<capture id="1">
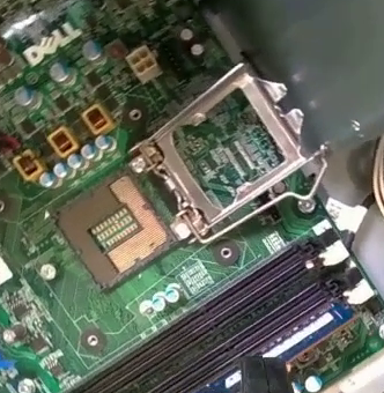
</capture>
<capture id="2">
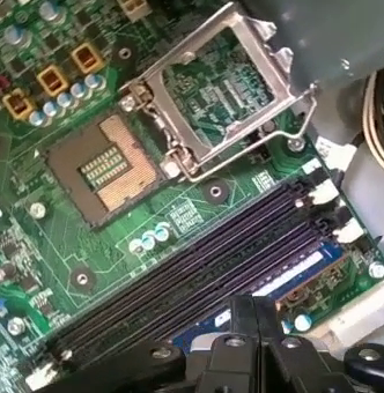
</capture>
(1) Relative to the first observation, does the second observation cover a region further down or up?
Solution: Down.
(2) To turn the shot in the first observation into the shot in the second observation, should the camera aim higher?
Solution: No.
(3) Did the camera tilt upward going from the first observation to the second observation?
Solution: No.
